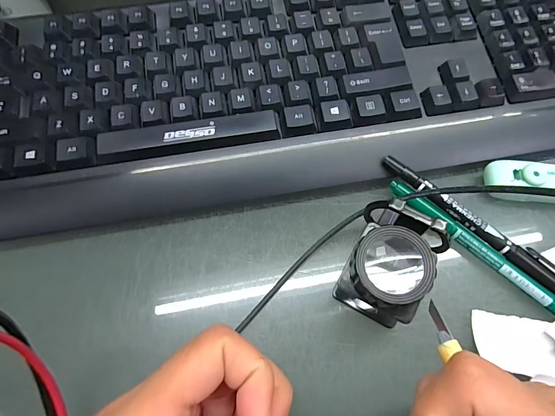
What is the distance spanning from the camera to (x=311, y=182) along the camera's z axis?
9.02 inches

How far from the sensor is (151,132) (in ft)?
0.729

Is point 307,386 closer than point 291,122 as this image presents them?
Yes

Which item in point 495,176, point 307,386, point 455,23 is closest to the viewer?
point 307,386

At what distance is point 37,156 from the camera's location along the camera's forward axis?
22.0 centimetres

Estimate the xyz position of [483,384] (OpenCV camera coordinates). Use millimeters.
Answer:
(67, 57, 107)

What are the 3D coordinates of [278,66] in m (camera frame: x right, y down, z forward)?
(0.002, -0.096, 0.232)

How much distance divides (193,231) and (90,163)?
75mm

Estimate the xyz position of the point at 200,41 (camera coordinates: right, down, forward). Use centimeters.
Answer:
(-5.2, -11.6, 24.1)

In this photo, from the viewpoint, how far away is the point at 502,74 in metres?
0.230

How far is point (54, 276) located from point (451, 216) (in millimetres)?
247

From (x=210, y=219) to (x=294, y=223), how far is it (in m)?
0.055

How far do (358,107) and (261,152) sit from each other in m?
0.070

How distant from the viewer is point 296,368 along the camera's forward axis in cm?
19.0

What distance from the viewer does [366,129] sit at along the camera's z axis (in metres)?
0.227

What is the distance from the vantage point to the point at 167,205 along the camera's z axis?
22.8 cm

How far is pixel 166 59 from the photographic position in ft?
0.780

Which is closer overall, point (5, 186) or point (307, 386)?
point (307, 386)

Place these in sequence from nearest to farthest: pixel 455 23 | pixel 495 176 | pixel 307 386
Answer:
pixel 307 386 < pixel 495 176 < pixel 455 23

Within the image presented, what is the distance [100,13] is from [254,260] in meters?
0.206

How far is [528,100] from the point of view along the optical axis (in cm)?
22.6

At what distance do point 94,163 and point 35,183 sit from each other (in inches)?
1.47

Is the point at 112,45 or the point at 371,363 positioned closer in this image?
the point at 371,363
